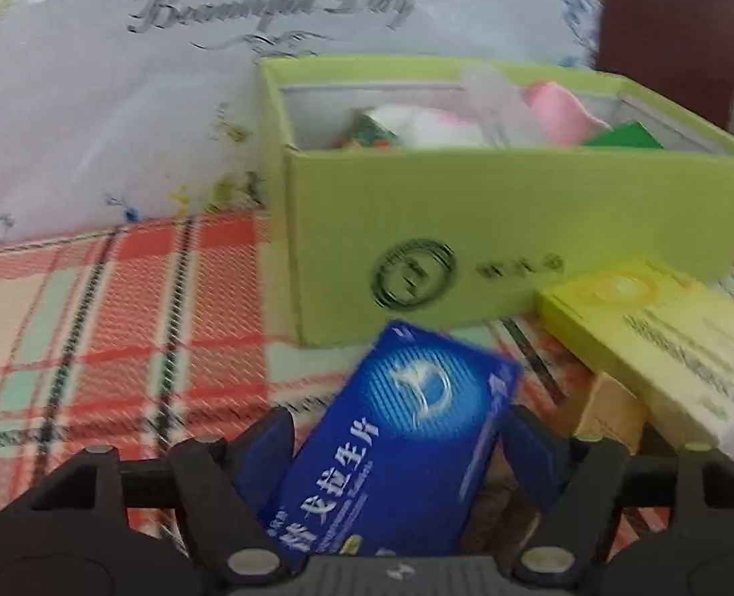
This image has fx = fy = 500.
- dist the point at 445,361 to the blue box at pixel 399,444: 34 mm
- farthest of the point at 25,481 and the point at 138,73: the point at 138,73
- more distant of the blue box at pixel 399,444 / the green carton at pixel 527,231: the green carton
- straight-line distance the green carton at pixel 527,231 to the point at 102,130: 256 mm
- the point at 445,361 distance from viewpoint: 153 mm
- closer to camera (the point at 356,17 vs the point at 709,192): the point at 709,192
